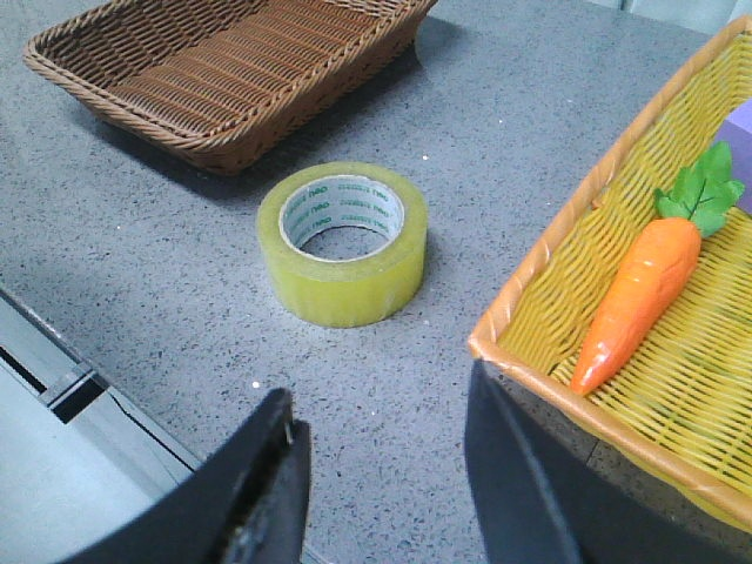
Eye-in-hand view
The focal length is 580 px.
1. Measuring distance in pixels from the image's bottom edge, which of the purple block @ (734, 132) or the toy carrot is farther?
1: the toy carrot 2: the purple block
2
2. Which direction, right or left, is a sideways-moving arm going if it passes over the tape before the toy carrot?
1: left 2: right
2
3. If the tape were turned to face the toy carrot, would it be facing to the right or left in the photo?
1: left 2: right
2
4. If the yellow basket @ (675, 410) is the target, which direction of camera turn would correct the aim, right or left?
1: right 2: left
1
